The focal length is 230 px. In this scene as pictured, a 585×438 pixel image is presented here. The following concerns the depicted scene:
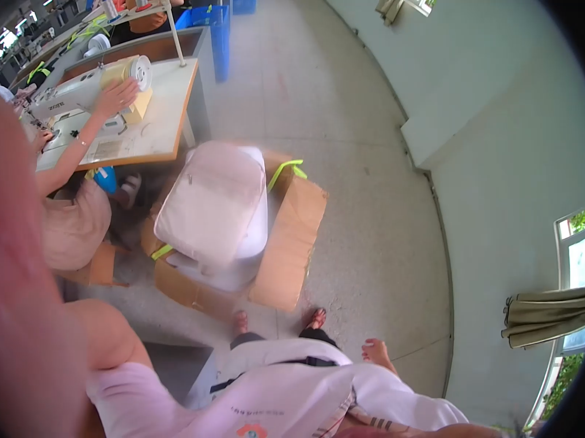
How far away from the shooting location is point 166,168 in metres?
1.16

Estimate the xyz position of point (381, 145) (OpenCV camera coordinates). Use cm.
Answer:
(73.5, -59.4, 167.1)

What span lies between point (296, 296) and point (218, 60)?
2.13 metres

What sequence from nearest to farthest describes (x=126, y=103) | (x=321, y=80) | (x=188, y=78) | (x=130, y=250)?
(x=126, y=103), (x=188, y=78), (x=130, y=250), (x=321, y=80)

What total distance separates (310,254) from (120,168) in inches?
48.27

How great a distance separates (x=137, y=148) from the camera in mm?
557

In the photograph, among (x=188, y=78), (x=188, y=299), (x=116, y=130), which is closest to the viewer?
(x=116, y=130)

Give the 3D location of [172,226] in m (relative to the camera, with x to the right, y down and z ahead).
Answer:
(-0.363, 0.022, 0.613)

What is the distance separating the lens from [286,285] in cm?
85.6

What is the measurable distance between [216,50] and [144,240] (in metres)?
1.90

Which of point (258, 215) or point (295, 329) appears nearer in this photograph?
point (258, 215)

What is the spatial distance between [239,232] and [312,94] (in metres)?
1.63

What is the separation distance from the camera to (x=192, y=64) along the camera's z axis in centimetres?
71.8

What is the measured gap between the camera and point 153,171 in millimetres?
1147

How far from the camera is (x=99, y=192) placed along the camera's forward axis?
68.8cm

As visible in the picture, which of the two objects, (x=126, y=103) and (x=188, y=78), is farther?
(x=188, y=78)

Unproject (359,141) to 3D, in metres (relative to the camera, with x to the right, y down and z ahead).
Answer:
(0.542, -0.616, 1.665)

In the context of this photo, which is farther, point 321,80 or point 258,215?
point 321,80

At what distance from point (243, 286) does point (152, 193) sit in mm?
815

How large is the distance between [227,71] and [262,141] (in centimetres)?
89.5

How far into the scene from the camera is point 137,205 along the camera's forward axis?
3.773 feet

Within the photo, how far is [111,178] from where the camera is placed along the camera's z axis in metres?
0.72

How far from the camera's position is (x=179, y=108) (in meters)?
0.62
